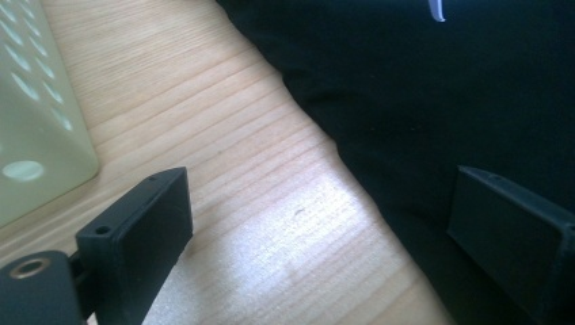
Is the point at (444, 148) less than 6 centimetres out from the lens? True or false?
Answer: false
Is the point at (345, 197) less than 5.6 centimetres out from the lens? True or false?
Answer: false
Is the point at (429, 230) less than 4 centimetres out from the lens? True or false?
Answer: false
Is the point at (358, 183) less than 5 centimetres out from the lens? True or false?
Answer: false
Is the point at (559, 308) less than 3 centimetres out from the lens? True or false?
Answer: false
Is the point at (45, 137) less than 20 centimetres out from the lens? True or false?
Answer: true
